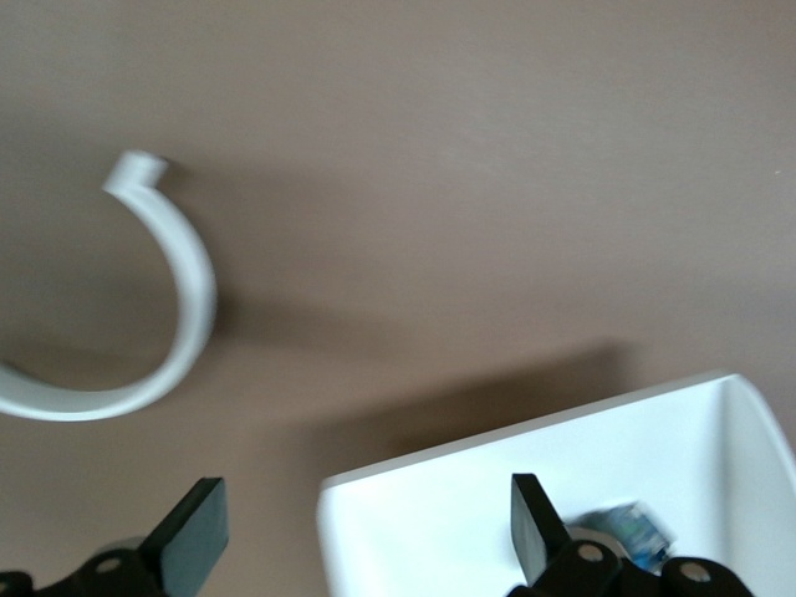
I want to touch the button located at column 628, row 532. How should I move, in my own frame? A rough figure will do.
right by 154 millimetres, down by 95 millimetres, forward by 132 millimetres
